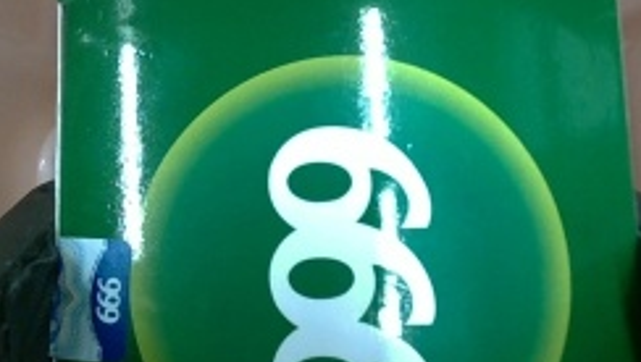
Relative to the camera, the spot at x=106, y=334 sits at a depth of 2.9 inches.
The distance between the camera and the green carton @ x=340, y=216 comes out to 2.9 inches.
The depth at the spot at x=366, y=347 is 2.9 inches.
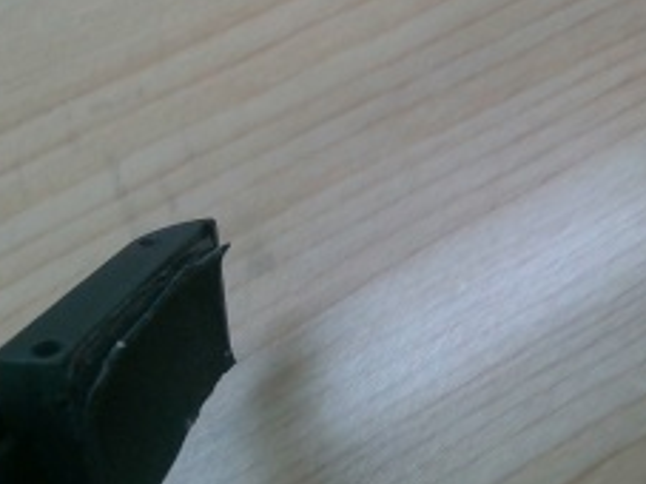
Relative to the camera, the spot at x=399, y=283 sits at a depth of 4.9 inches.
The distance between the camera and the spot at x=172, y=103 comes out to 6.0 inches.
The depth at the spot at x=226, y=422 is 4.9 inches.
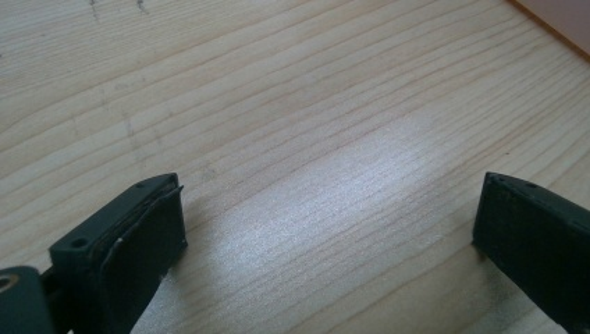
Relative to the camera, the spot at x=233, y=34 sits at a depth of 5.5 inches.
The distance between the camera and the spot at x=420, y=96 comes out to 4.9 inches.
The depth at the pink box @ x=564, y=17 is 5.1 inches.
